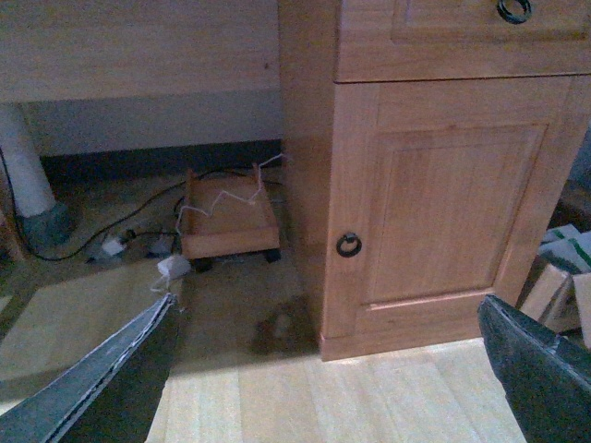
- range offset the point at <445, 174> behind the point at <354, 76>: 4 inches.
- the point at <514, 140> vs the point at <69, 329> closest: The point at <514, 140>.
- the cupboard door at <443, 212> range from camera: 23 inches.
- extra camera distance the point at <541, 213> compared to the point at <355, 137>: 5 inches.
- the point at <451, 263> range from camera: 25 inches.
